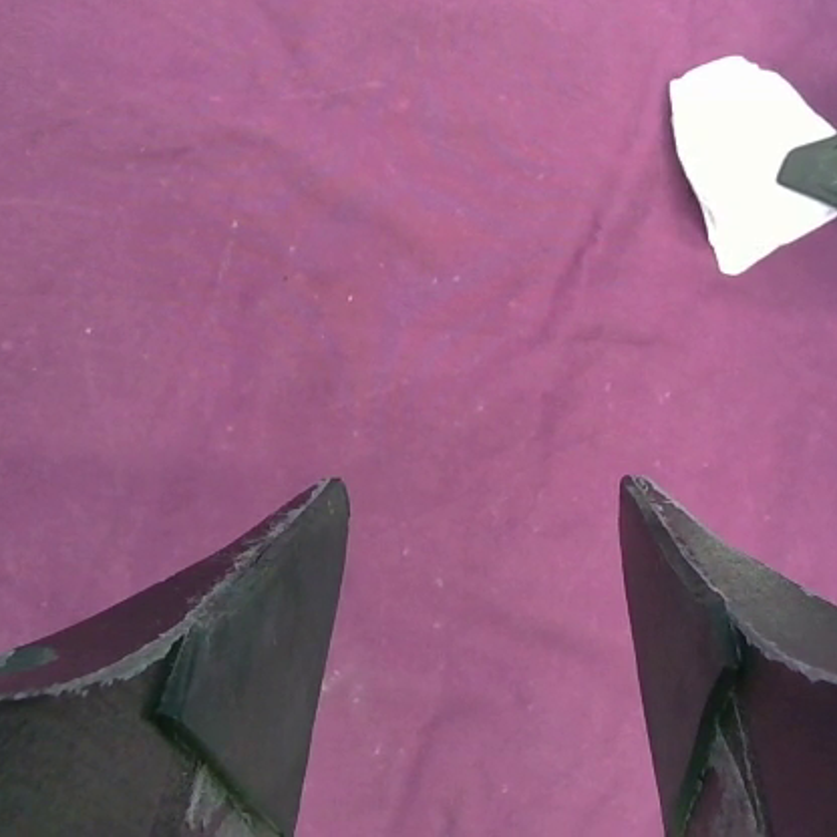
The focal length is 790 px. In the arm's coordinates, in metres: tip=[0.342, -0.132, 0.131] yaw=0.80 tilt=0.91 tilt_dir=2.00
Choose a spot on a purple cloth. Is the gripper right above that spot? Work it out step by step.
Purple cloth: pixel (280, 184)
Where the gripper would land: (344, 430)
Offset right in the picture ≈ -0.020 m
Offset up in the picture ≈ 0.077 m
Picture right, in the arm's axes = (cos(yaw), sin(yaw)) = (cos(0.80), sin(0.80)) = (0.697, 0.717)
Picture up, in the arm's axes = (-sin(yaw), cos(yaw)) = (-0.717, 0.697)
Move = offset right × picture right + offset up × picture up = -0.020 × (0.697, 0.717) + 0.077 × (-0.717, 0.697) = (-0.069, 0.039) m
Goal = tip + move = (0.342, -0.132) + (-0.069, 0.039) = (0.273, -0.093) m
Distance to move = √((-0.069)² + 0.039²) = 0.079 m
Lined up (within 0.02 m)? 0.079 ≥ 0.02, so no
